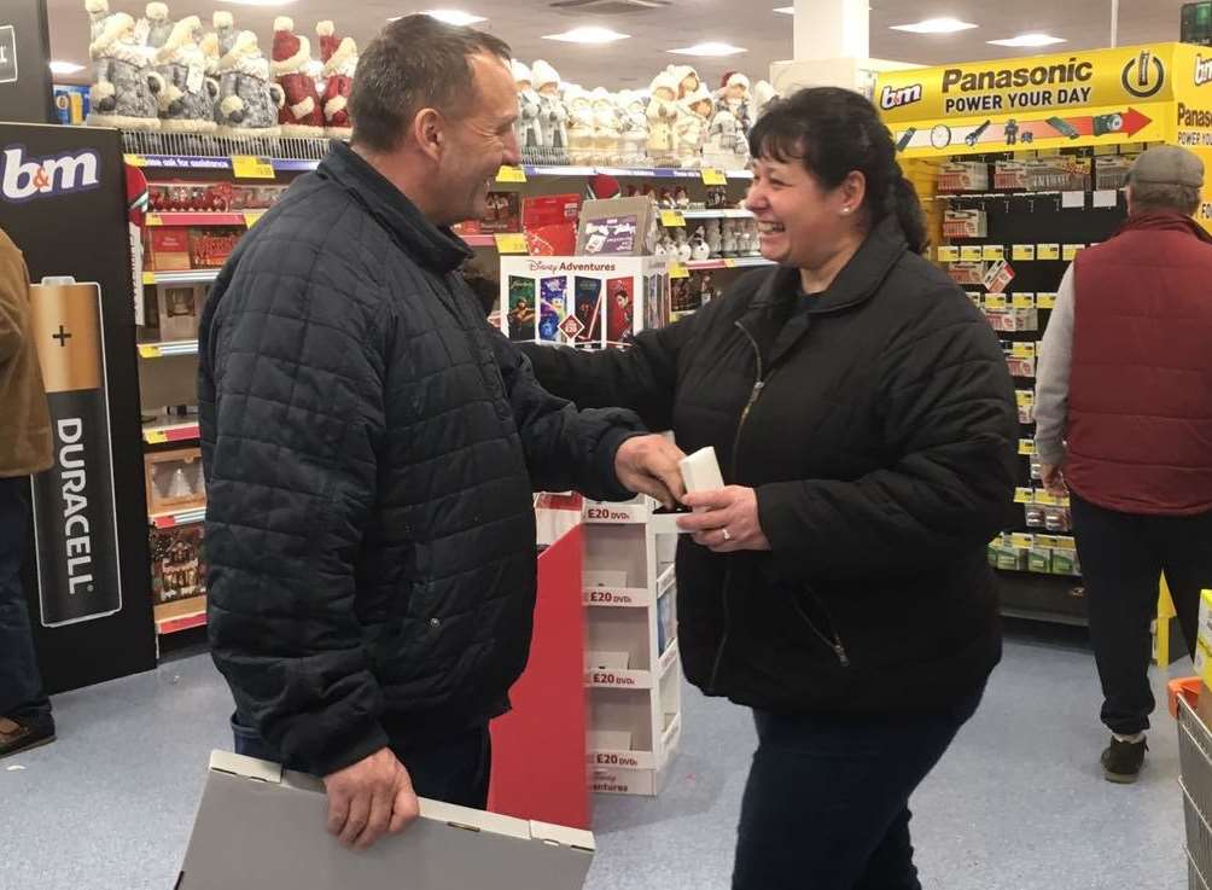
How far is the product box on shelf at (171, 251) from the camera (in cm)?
539.8
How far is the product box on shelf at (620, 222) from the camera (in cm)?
385.9
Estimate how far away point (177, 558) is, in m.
5.590
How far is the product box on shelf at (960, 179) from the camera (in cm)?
574.2
